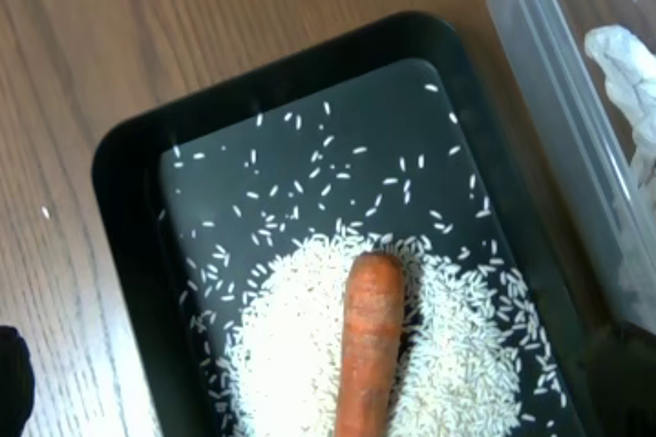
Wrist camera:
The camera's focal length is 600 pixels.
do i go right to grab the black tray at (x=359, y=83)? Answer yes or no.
Yes.

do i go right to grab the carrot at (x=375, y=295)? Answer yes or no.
Yes.

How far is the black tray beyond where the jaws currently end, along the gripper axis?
22.3 cm.

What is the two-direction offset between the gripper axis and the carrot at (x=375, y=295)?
3.2 cm right, 10.5 cm down.

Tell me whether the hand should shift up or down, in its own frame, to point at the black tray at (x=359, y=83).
Down.

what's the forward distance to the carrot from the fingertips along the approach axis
13.9 cm.

